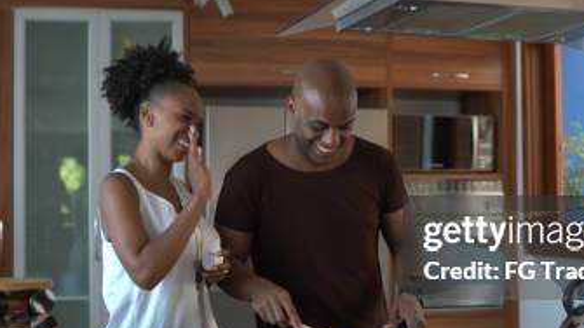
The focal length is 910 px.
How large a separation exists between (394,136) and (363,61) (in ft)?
1.47

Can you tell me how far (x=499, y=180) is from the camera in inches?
205

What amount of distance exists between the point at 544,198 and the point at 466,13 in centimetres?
327

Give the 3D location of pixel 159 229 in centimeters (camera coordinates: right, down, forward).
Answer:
(-30, 15, 207)

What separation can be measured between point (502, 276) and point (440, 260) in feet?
6.25

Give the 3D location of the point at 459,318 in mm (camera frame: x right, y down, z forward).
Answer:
(942, 868, 5146)

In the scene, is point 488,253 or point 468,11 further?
point 488,253

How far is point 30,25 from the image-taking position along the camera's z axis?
4.68 metres

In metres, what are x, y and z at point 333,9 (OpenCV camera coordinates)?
(0.10, -0.37, 2.19)

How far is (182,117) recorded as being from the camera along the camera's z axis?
216cm

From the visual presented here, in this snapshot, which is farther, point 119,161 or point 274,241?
point 119,161

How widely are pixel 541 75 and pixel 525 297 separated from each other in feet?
4.18

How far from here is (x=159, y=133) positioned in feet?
7.08

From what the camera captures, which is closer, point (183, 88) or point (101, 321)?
point (183, 88)

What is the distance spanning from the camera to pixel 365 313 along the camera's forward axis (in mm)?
2414

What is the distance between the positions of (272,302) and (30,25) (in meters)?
3.05

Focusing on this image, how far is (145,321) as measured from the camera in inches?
80.1

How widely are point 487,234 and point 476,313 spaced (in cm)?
84

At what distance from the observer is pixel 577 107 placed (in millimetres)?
4963

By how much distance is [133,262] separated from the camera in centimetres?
194

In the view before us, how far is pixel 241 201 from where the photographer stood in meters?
2.38
